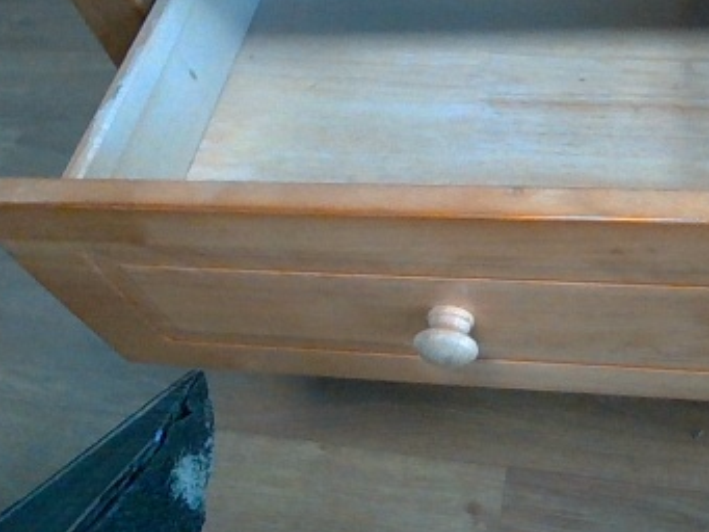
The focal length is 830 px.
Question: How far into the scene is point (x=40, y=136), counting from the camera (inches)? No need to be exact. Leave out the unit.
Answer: 39

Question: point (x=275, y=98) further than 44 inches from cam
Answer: nope

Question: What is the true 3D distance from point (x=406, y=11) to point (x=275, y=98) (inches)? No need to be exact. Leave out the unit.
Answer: 4

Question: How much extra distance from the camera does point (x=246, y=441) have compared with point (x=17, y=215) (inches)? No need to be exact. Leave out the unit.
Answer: 15

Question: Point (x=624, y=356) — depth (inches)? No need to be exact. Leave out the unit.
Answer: 13

